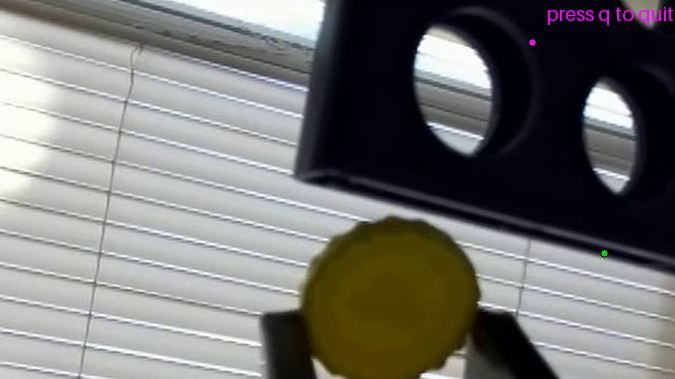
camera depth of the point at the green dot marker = 18.5 cm
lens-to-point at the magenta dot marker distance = 17.1 cm
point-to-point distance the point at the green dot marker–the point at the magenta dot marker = 4.3 cm
